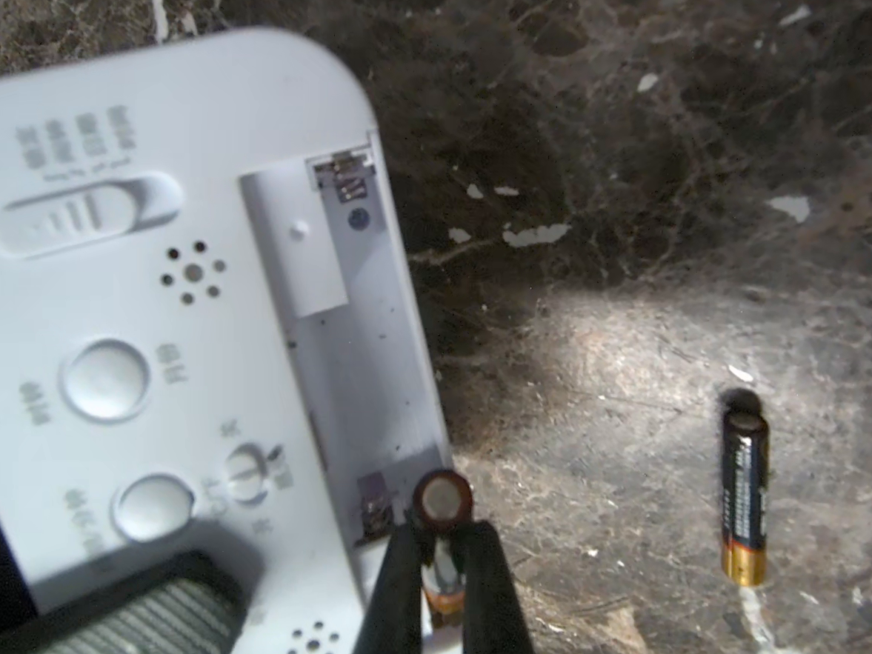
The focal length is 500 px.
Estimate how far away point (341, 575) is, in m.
0.095
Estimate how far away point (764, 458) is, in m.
0.121
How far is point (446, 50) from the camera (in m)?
0.133
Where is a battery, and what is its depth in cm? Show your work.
Location: (744, 425)
Endpoints: (745, 410), (745, 586)
Apparent size = 586 - 410 = 176 px
True size ~ 4.5 cm
Distance from the camera = focal length * true size / apparent size = 500 * 4.5 / 176 = 12.8 cm
